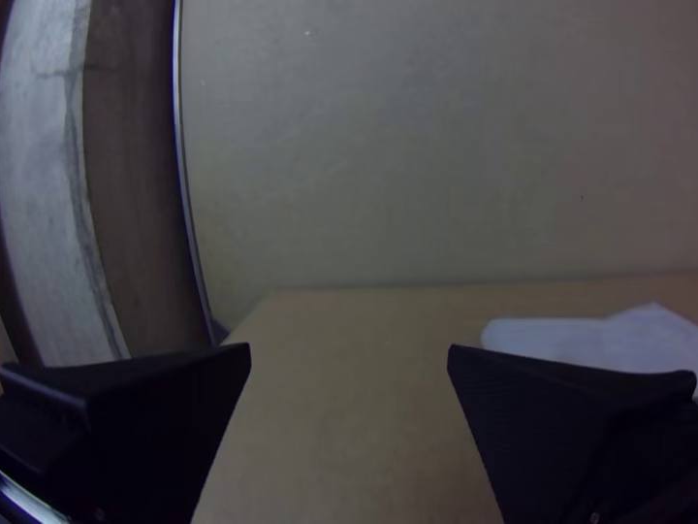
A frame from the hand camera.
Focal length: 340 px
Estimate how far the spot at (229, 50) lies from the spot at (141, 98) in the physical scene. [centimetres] 19.1 centimetres
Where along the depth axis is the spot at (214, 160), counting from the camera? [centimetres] 57.8 centimetres
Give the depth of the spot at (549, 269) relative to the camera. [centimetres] 53.6 centimetres
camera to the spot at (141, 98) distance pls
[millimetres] 491 millimetres
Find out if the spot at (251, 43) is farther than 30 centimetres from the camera yes
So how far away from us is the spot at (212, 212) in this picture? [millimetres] 609 millimetres
